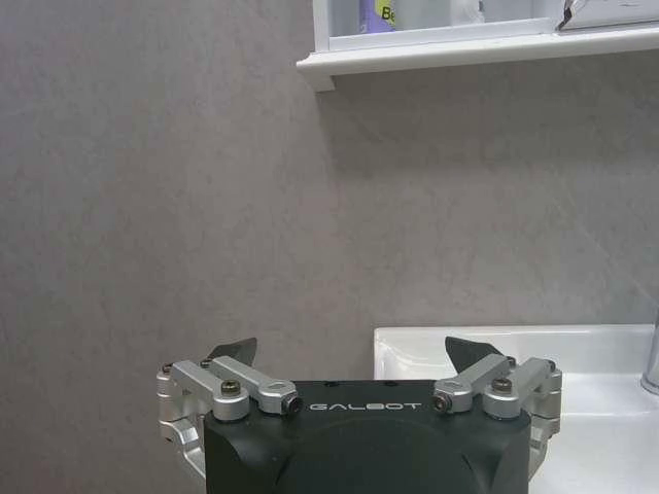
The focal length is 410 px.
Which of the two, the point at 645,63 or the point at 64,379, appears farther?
the point at 64,379

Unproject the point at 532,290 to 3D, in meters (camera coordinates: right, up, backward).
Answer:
(0.306, -0.060, -0.614)

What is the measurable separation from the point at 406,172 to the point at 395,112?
0.09 m

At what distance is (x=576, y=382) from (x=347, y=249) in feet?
1.26

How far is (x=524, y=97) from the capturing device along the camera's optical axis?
1.840 feet

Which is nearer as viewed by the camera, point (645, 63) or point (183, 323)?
point (645, 63)

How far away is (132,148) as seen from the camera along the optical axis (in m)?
0.65

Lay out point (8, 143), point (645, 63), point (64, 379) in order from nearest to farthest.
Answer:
1. point (645, 63)
2. point (8, 143)
3. point (64, 379)

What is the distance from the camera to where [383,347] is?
61.8cm

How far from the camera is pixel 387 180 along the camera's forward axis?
607mm

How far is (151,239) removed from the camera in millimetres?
671

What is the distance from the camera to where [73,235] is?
68.7 centimetres

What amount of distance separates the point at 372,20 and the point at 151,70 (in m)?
0.35

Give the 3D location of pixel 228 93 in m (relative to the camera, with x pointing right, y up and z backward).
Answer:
(-0.157, 0.240, -0.611)

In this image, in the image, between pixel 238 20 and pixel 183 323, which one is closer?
pixel 238 20

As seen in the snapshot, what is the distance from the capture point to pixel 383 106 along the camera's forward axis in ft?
1.92

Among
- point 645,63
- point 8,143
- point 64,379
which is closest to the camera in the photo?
point 645,63

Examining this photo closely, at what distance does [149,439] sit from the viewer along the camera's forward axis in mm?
752

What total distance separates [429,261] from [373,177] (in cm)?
15.6

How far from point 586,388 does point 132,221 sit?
2.427ft

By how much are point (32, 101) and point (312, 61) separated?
49.8 centimetres

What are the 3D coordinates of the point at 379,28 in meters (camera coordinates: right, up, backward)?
(0.058, 0.275, -0.495)

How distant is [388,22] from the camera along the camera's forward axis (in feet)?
1.63
